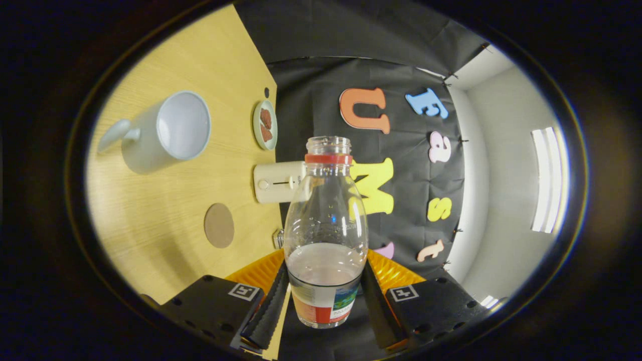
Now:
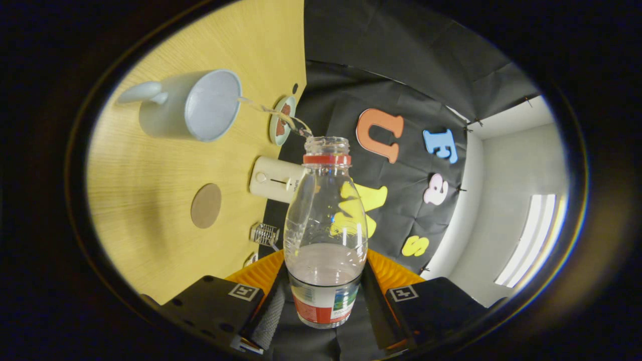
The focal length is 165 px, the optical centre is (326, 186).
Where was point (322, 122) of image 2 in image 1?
[306, 115]
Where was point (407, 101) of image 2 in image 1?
[378, 72]
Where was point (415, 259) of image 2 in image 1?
[444, 222]
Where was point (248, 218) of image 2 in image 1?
[265, 228]
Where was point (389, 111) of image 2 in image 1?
[365, 87]
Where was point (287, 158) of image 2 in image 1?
[284, 159]
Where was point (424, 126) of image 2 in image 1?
[404, 91]
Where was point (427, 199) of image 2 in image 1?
[434, 159]
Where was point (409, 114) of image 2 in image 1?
[385, 84]
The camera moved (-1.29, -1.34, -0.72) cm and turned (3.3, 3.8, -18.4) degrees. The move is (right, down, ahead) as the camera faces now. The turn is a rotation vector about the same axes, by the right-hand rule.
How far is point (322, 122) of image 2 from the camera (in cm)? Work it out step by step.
Same point in image 1: (306, 115)
Lens distortion: too large to triangulate
Depth ≈ 80.3 cm
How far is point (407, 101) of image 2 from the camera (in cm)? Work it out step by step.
Same point in image 1: (378, 72)
Lens distortion: too large to triangulate
Depth ≈ 86.4 cm
